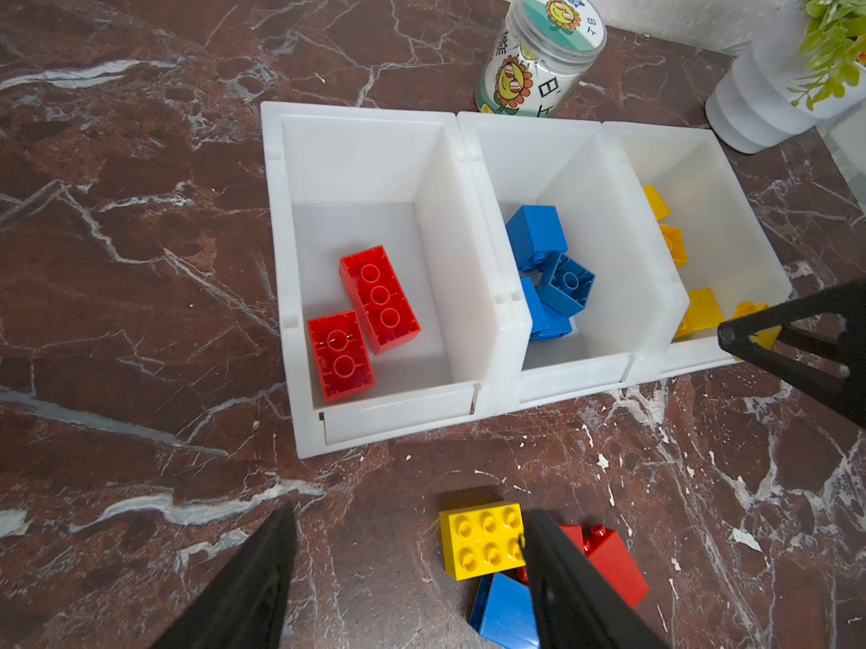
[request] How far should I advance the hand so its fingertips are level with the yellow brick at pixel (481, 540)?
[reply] 0.079 meters
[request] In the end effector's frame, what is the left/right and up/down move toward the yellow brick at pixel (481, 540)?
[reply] 0.045 meters to the right, 0.118 meters down
